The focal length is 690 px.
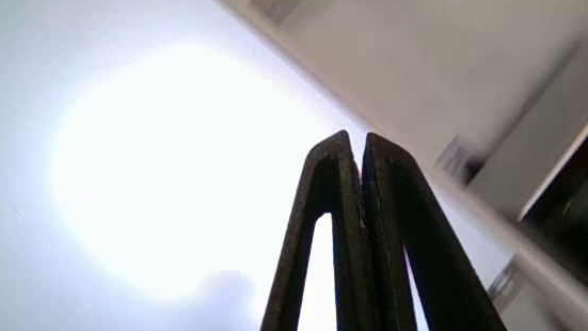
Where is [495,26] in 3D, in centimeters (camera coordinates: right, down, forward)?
(42.2, -29.4, 145.6)

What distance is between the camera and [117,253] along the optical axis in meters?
0.628

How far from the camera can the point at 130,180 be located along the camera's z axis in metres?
0.636

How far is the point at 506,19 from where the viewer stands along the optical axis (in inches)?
57.39

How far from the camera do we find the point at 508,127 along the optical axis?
143.4 centimetres

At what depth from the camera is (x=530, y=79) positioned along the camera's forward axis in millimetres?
1450

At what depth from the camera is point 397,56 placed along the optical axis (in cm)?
144.0

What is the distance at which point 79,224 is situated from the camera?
2.067ft

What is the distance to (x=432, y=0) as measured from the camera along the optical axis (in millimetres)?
1454

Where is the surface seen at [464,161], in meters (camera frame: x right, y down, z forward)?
(0.350, -0.009, 1.425)

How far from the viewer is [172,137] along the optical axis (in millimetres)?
641

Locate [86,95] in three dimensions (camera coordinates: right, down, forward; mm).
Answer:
(-190, -64, 634)
